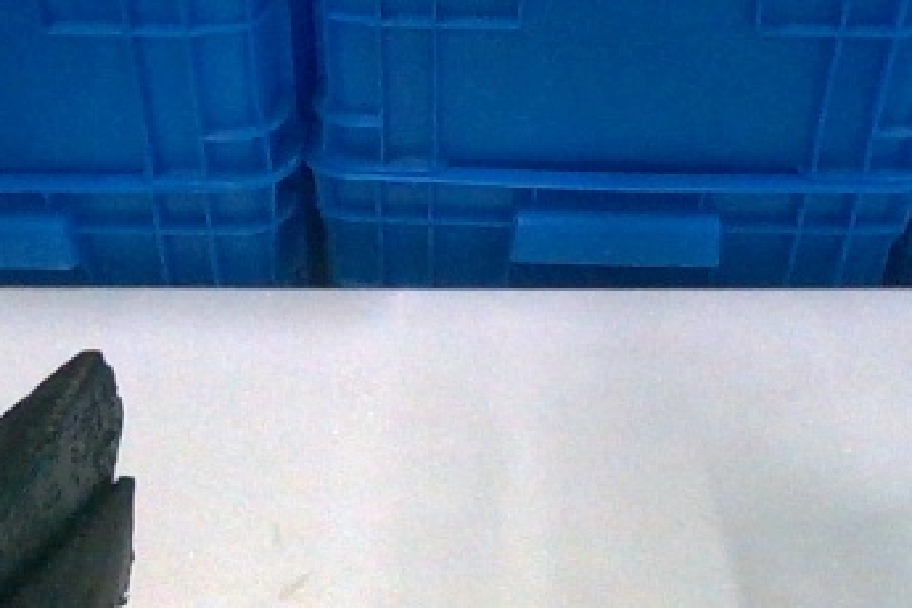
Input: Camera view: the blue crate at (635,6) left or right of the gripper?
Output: From what I can see, right.
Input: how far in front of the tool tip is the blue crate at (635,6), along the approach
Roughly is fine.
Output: Something like 0.38 m.
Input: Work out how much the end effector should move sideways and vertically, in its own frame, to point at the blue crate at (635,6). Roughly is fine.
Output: You'd move 0.07 m to the right and 0.12 m down.
